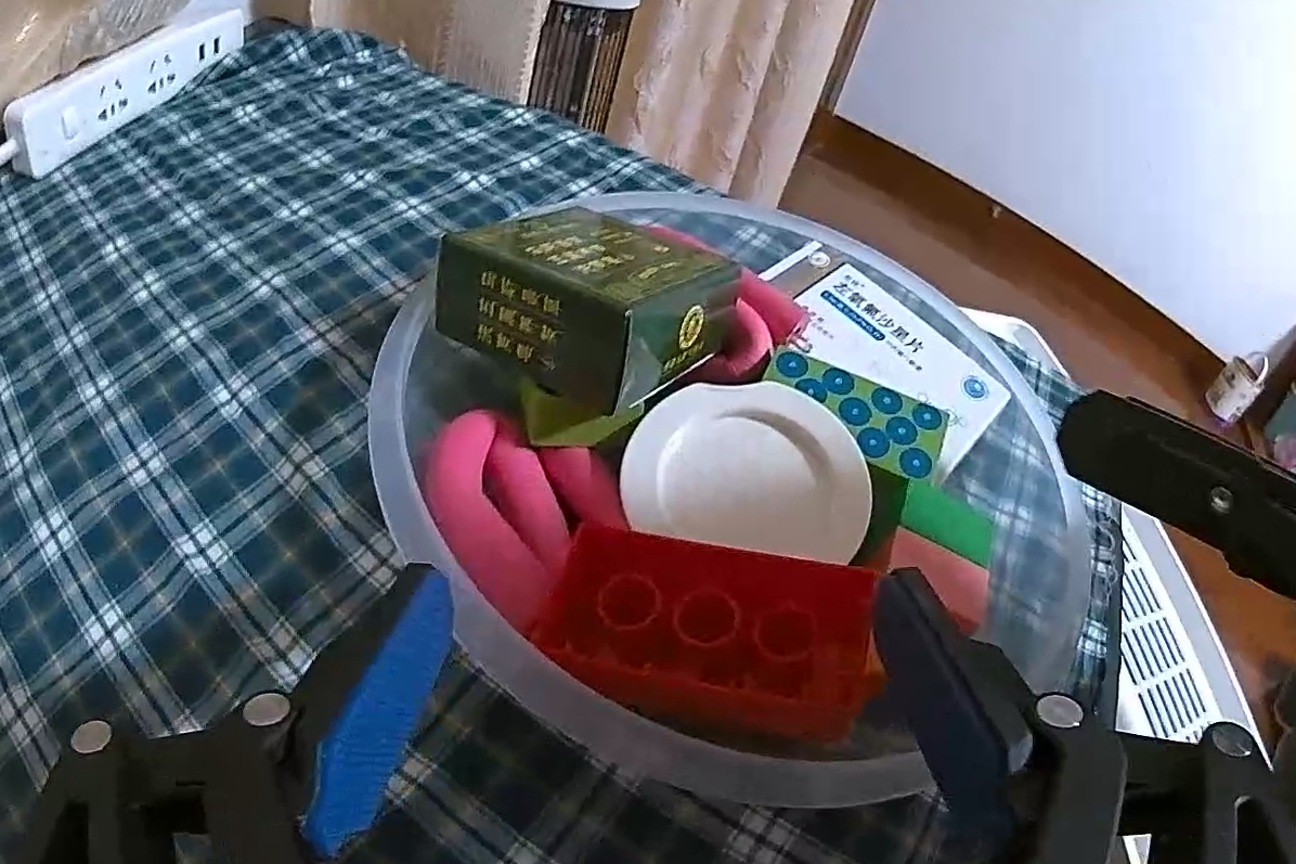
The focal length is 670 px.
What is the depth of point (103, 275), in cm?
20.0
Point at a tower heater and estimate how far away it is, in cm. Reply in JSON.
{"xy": [593, 17], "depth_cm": 55.9}
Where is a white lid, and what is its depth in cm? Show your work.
Pixel: (744, 473)
Edges: (628, 444), (872, 484)
Size in the image = sqrt((872 - 628)^2 + (484 - 444)^2) = 247 px
True size: about 6.6 cm
Depth = focal length * true size / size in the image = 670 * 6.6 / 247 = 17.9 cm
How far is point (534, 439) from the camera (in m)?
0.180
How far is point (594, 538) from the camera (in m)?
0.146
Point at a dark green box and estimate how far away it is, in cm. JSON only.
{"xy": [571, 299], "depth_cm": 16.4}
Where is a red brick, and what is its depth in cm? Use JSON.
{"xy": [712, 646], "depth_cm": 12.7}
